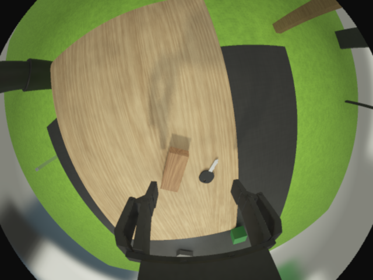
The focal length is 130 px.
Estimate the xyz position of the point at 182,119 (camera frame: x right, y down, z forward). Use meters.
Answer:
(-0.006, -0.028, 0.171)

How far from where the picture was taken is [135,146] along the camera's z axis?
0.596ft

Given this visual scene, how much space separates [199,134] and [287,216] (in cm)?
282.1

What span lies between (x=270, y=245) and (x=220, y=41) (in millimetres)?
1169

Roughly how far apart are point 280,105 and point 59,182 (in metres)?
2.509

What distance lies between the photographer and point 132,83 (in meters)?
0.152

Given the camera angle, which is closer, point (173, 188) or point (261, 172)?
point (173, 188)

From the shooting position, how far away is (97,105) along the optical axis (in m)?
0.159

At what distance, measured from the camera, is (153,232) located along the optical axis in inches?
10.03

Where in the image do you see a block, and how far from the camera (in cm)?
[174,169], 17.3 cm

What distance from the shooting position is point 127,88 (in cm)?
15.4

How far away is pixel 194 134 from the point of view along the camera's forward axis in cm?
17.8

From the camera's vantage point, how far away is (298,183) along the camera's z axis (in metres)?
1.314

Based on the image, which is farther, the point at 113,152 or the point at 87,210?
the point at 87,210

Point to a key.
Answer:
[208, 173]

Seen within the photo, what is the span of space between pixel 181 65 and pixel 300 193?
2.519 m

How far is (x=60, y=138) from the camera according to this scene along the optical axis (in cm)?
17.2

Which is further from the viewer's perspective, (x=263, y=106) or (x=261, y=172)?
(x=261, y=172)

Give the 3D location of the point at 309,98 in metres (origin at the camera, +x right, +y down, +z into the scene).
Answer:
(1.445, -0.482, 0.933)
